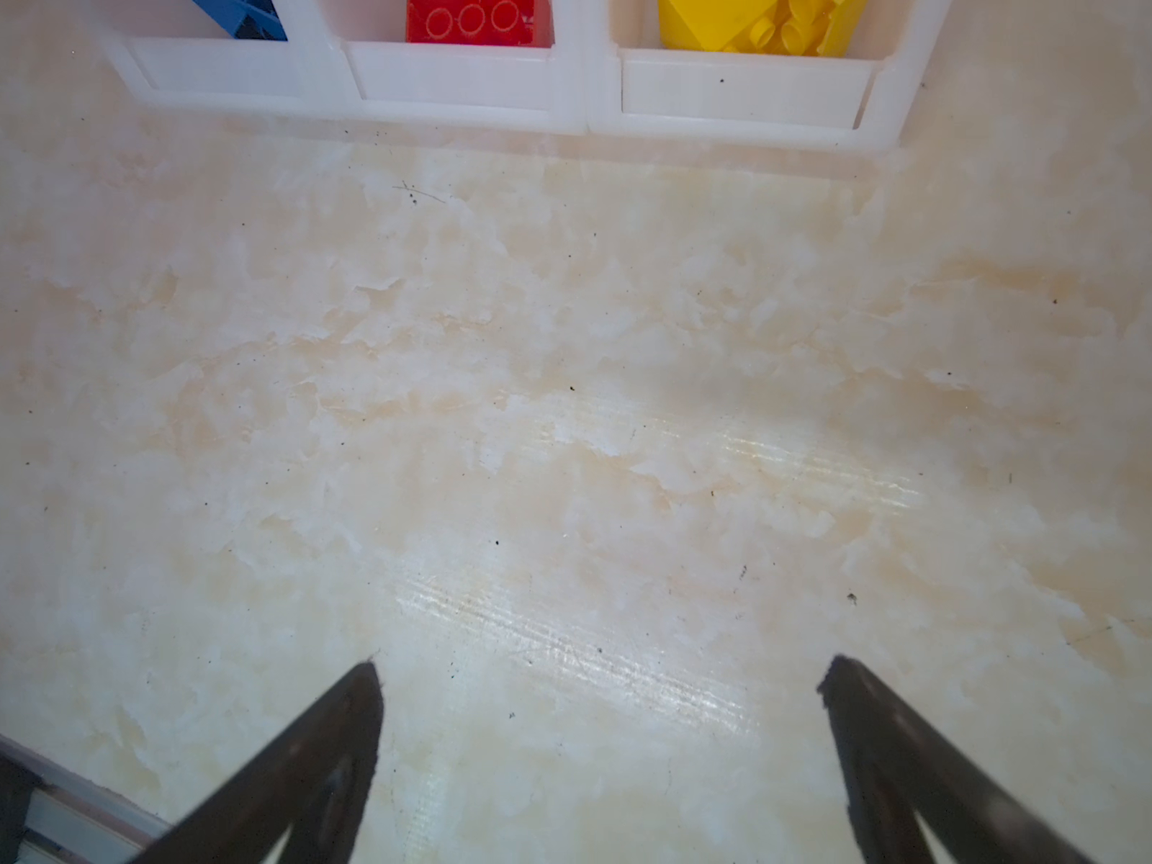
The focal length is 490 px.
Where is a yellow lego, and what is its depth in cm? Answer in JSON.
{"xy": [757, 34], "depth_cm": 19.1}
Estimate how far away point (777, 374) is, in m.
0.216
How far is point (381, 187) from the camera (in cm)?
25.5
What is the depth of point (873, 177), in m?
0.210
